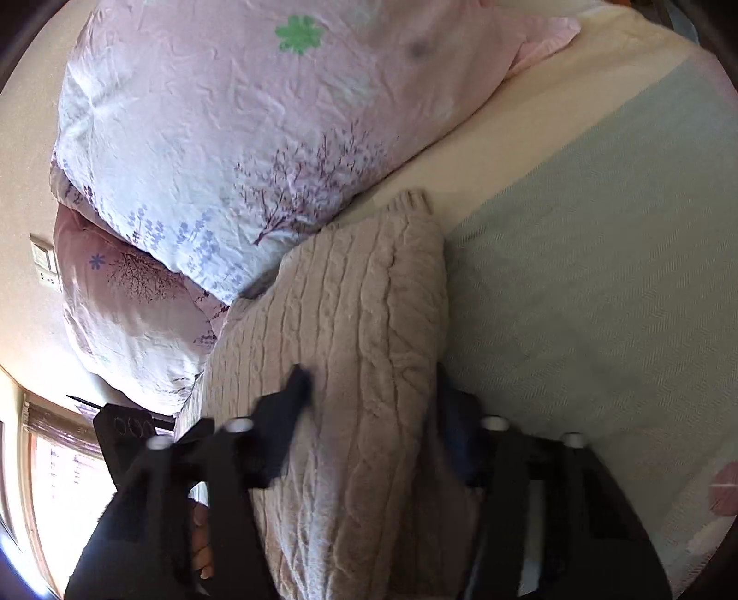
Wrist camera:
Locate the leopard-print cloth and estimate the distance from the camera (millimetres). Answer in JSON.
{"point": null, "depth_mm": null}
At which pixel can you see the sweater, and how far away, in millimetres? Answer in JSON.
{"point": [350, 332], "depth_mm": 111}
closest to cam between the spot at (227, 430) and the spot at (544, 194)? Answer in JSON.
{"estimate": "spot at (227, 430)"}
